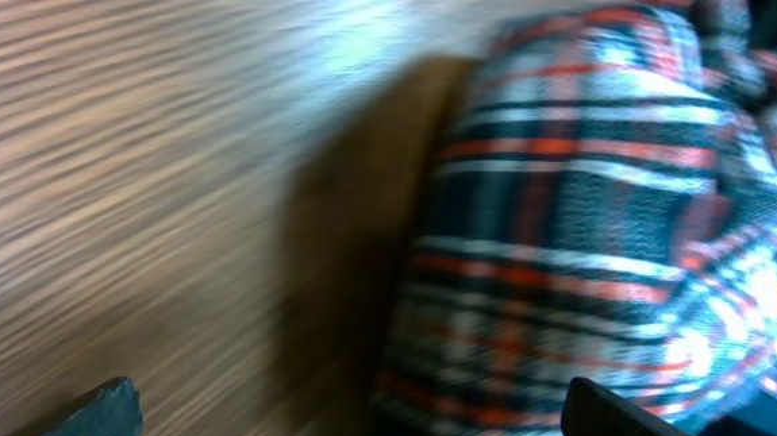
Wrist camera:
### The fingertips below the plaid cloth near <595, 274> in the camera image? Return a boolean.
true

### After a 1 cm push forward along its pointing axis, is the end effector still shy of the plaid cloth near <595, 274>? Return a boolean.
true

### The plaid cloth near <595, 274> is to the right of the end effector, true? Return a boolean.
true

